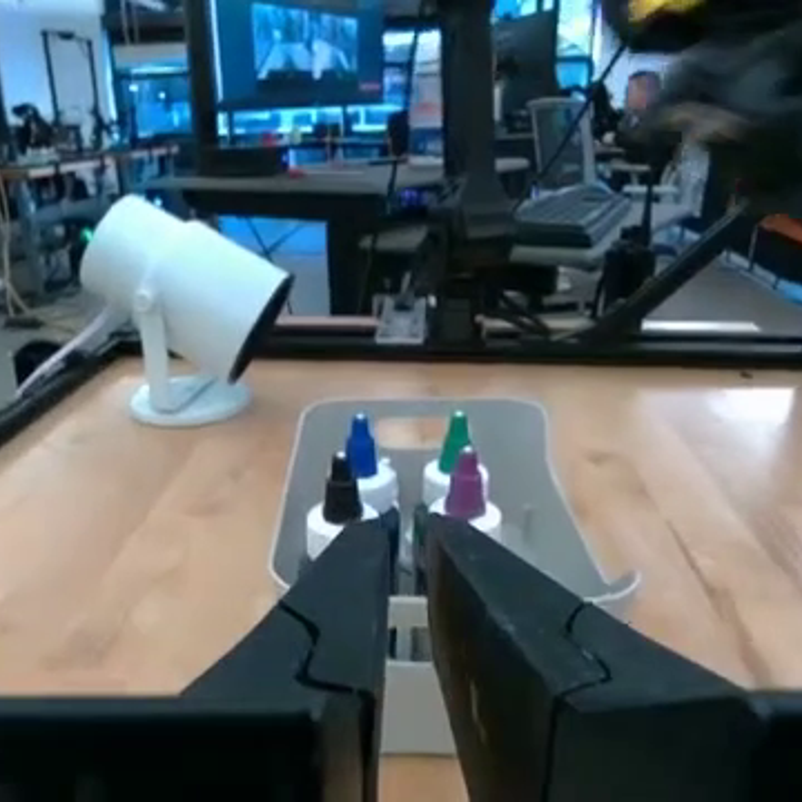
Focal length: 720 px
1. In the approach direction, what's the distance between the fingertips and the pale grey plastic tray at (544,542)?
25.9 cm
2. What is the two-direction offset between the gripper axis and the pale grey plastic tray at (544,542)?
right: 10.9 cm; down: 15.4 cm
